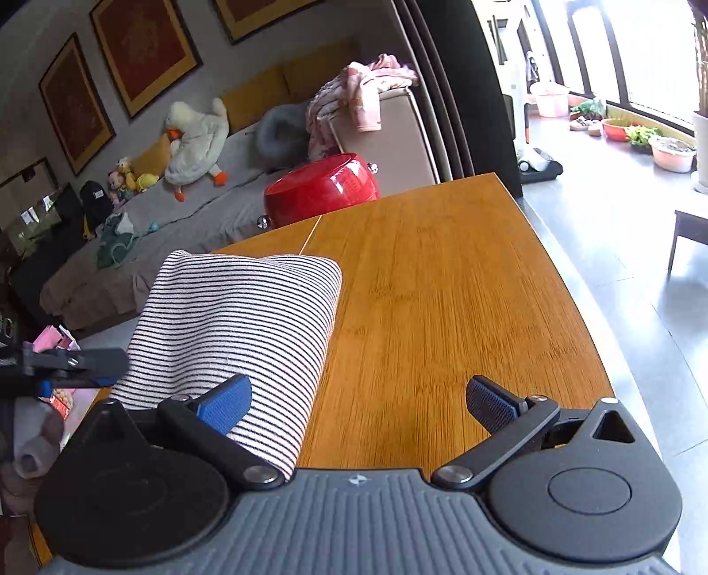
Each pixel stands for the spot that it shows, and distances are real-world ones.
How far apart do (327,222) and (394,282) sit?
21.2 cm

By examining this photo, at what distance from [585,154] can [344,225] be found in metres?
2.10

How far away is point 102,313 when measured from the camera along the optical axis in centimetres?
147.7

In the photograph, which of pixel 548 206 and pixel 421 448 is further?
pixel 548 206

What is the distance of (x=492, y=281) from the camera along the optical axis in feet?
0.81

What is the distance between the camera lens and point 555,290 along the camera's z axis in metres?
0.21

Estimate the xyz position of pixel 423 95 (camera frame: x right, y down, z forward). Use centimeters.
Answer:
(20.6, -64.0, 87.6)

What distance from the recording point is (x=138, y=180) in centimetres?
168.5

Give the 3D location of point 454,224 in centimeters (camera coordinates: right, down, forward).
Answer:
(10.3, -8.0, 33.6)

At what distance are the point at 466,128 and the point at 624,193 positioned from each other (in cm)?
88.9

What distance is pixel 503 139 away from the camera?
1.21m

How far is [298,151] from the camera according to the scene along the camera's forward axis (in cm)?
137.2

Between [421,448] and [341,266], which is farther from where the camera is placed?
[341,266]

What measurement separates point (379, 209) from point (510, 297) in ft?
0.85

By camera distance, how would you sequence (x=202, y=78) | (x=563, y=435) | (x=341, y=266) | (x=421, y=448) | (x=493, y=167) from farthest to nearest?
(x=202, y=78)
(x=493, y=167)
(x=341, y=266)
(x=421, y=448)
(x=563, y=435)

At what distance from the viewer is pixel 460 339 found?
0.703ft

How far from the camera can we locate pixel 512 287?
234 mm
